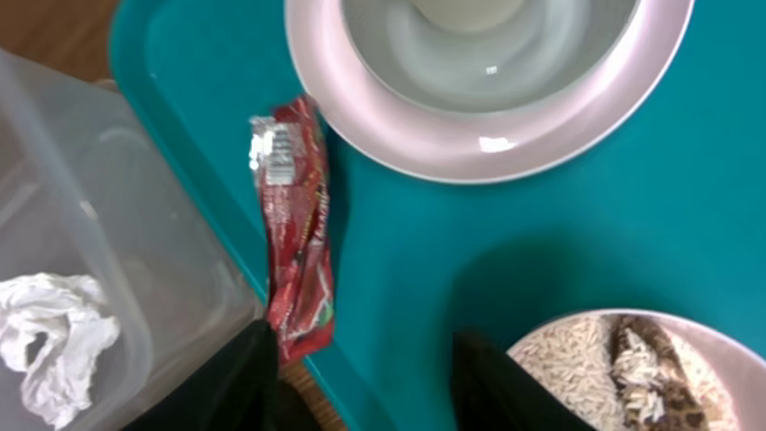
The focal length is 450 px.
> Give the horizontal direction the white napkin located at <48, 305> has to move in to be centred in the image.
Right
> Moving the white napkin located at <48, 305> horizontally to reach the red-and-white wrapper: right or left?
Right
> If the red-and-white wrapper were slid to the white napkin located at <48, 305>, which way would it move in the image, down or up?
Down
